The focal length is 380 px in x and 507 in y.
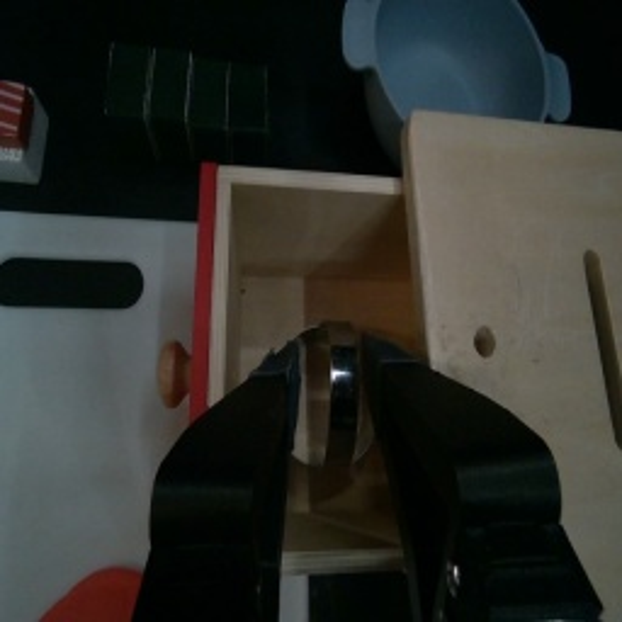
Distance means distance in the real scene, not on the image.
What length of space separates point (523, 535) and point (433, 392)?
0.031m

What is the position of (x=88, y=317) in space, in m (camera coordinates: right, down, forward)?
(-0.146, 0.003, 0.251)

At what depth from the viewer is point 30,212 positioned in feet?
0.852

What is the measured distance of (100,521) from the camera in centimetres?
22.6

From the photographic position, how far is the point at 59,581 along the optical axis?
0.216 meters

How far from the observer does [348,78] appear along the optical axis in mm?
326

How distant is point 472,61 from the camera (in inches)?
12.18

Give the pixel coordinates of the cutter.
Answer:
(324, 389)

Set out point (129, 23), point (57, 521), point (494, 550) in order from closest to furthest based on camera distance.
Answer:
point (494, 550)
point (57, 521)
point (129, 23)

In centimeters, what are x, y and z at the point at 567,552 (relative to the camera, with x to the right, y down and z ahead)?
(4.6, 3.2, 6.7)

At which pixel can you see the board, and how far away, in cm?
(74, 389), 23.9 cm

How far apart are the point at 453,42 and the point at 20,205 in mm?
341

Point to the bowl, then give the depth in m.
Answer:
(462, 54), 0.311 m

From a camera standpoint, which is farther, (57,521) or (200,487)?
(57,521)

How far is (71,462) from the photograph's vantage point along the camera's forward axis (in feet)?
0.755

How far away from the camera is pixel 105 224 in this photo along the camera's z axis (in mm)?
266

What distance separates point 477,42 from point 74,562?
1.292 feet

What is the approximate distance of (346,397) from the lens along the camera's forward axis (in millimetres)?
133

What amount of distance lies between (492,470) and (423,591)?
0.041 meters

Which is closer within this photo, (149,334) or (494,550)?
(494,550)
